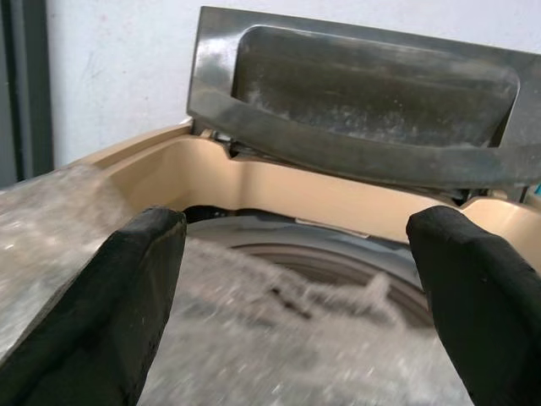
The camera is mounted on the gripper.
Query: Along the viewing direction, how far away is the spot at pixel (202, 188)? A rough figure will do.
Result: Somewhere near 44 centimetres.
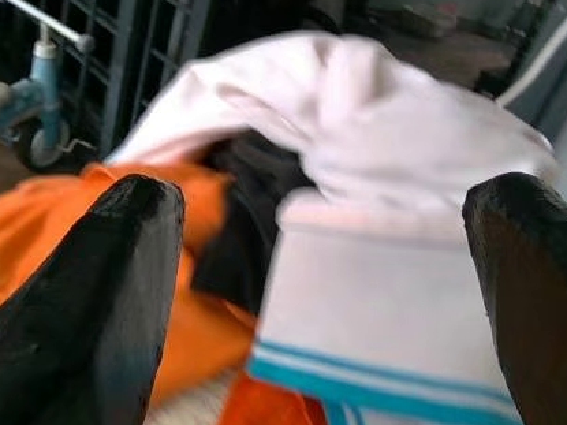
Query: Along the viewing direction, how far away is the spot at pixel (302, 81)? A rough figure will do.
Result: Somewhere near 25 centimetres.
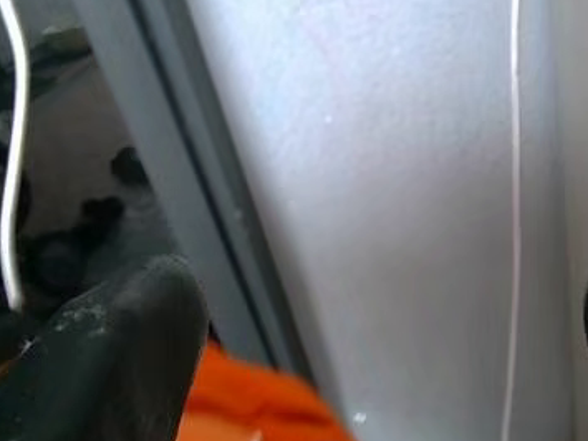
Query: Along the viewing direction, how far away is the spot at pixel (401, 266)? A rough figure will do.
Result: Somewhere near 78 centimetres.
